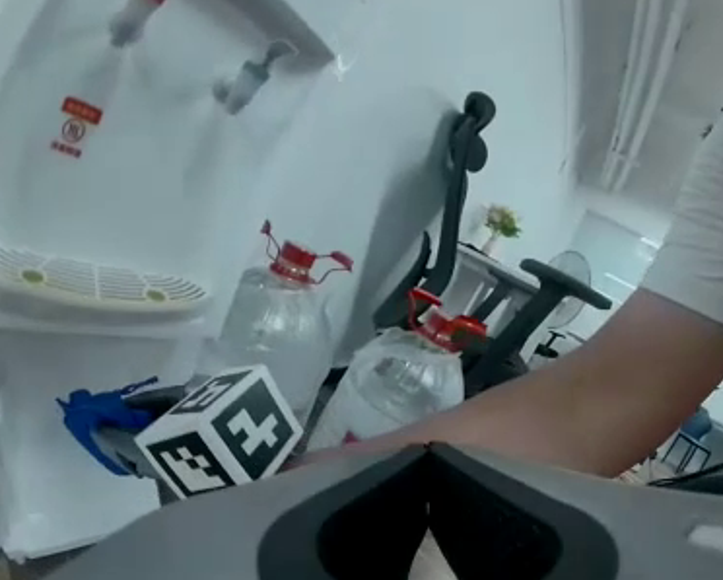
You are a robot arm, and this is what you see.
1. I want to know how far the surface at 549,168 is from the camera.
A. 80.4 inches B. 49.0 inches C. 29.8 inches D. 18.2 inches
A
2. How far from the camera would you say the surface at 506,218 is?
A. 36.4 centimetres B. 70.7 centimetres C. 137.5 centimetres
C
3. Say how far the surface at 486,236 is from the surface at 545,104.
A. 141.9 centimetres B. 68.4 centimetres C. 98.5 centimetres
C
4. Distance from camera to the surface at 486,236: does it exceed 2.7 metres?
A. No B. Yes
A
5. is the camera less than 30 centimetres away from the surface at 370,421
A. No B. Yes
A
